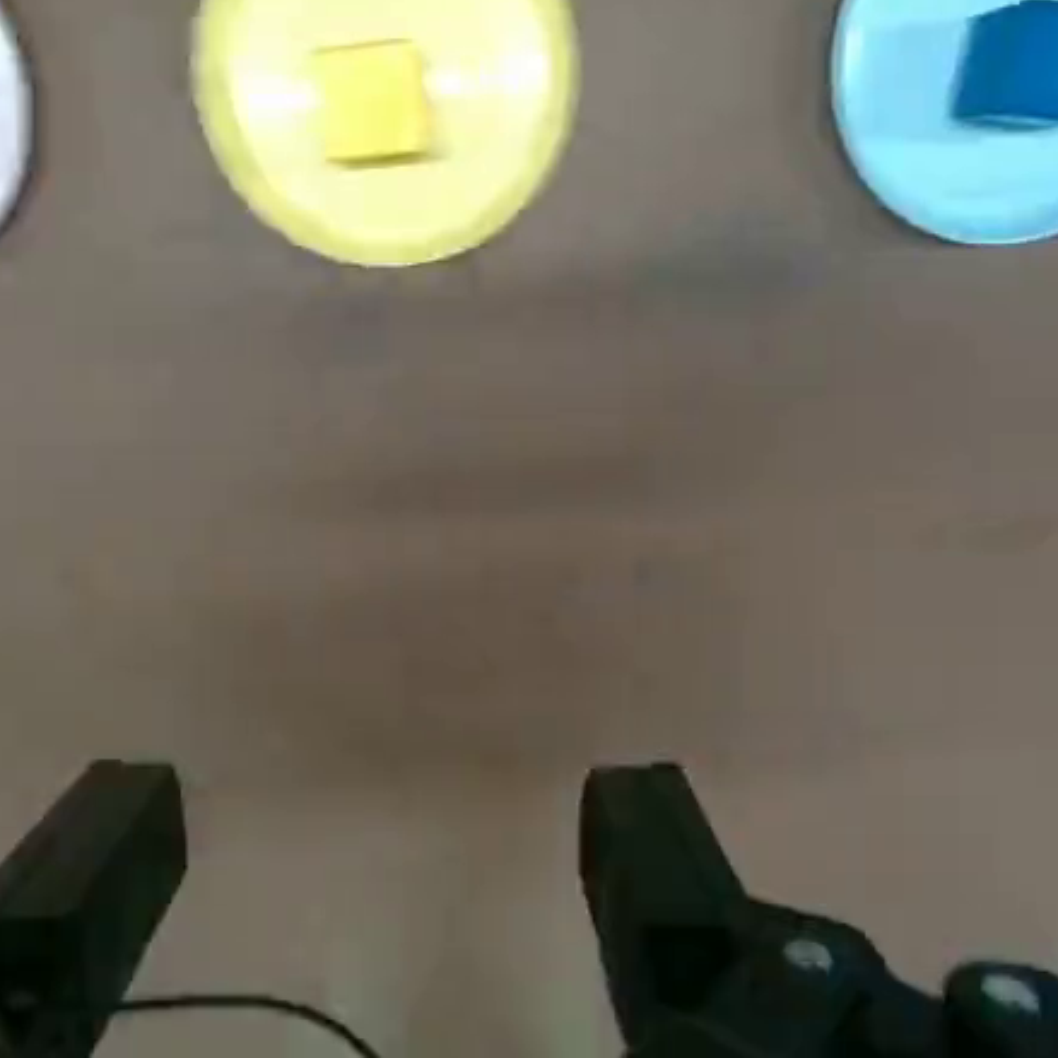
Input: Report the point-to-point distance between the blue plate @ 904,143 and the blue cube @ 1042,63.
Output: 0.066 m
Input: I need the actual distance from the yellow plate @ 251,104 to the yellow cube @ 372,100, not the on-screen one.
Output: 0.079 m
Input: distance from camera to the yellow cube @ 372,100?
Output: 0.430 m
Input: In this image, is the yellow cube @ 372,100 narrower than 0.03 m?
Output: nope
